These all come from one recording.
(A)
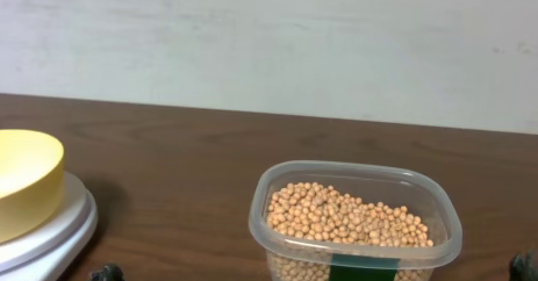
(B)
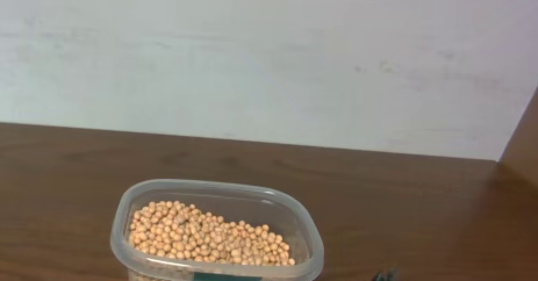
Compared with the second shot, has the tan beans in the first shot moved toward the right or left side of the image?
Right.
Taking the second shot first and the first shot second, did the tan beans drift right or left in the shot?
Right.
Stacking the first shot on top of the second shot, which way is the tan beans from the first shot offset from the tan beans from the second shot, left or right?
Right.
